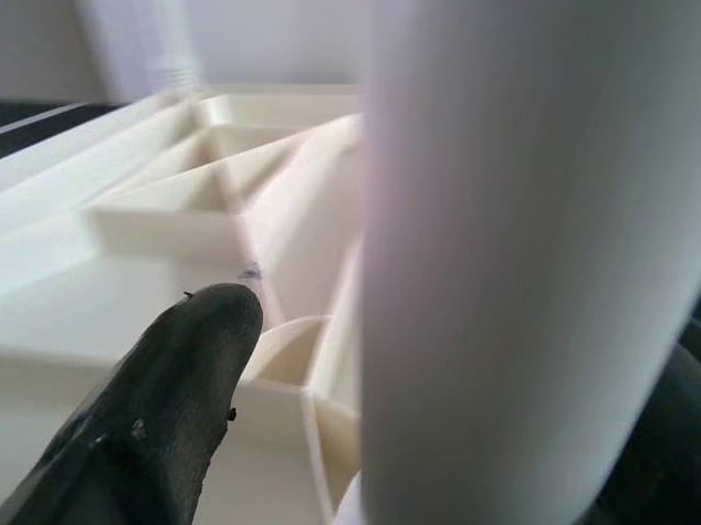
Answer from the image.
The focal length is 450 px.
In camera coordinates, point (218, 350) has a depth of 76 mm.
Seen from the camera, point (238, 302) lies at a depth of 89 mm.
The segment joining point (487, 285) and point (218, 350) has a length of 48 mm.
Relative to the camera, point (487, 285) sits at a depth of 47 mm.
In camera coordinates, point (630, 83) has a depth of 35 mm.
